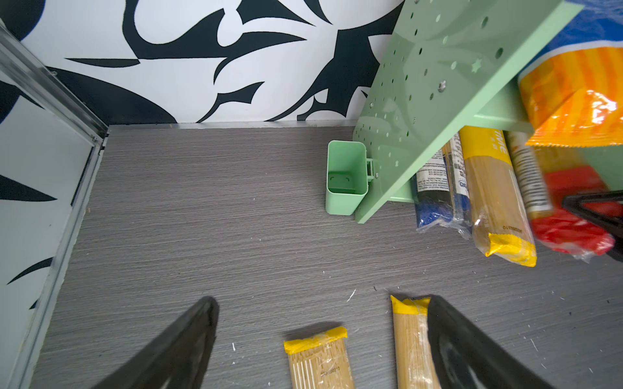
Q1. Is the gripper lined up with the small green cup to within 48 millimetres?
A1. No

